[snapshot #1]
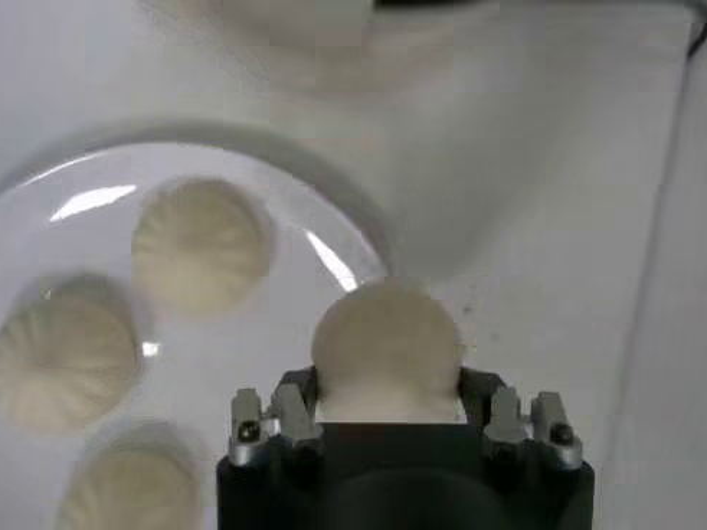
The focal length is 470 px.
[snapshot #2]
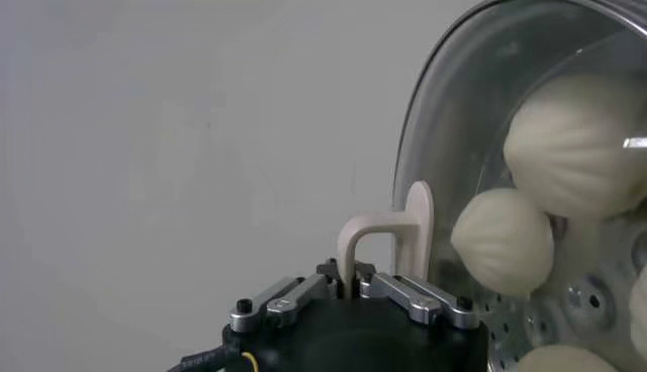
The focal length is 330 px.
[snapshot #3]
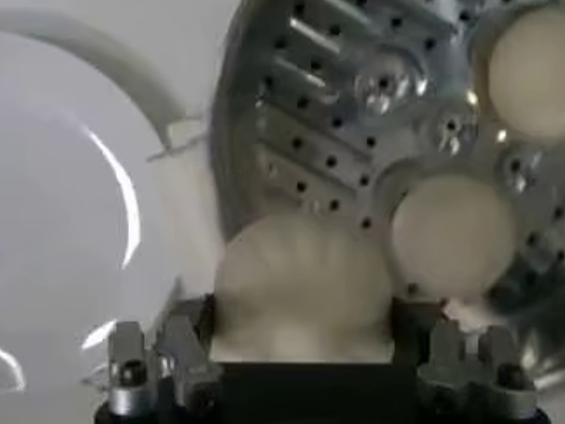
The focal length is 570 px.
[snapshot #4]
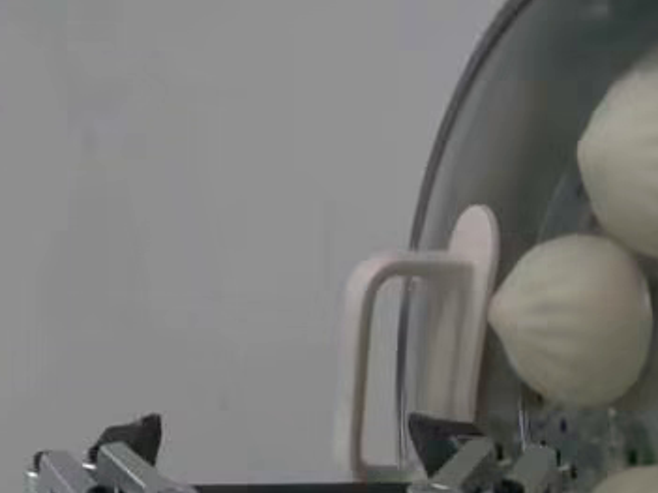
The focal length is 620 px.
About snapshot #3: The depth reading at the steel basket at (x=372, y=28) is 332 mm.
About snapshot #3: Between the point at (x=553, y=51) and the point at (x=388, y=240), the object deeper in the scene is the point at (x=388, y=240).
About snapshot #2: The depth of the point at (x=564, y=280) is 206 mm.
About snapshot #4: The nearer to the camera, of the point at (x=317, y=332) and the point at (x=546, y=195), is the point at (x=546, y=195).
